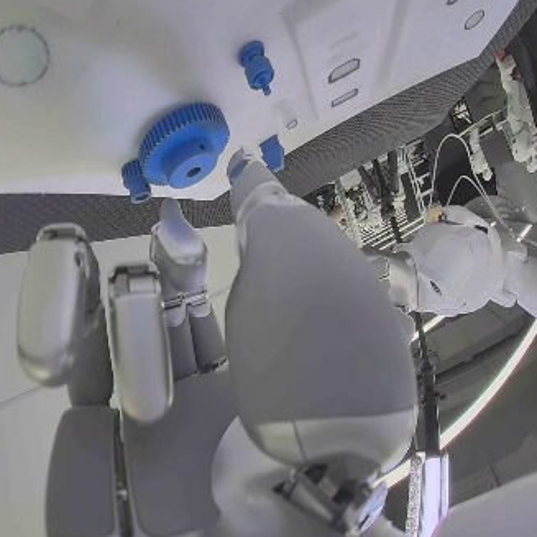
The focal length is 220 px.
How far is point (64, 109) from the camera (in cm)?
7.7
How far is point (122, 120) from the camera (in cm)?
10.4
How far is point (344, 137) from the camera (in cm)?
28.8
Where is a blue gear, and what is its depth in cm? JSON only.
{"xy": [181, 148], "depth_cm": 12.7}
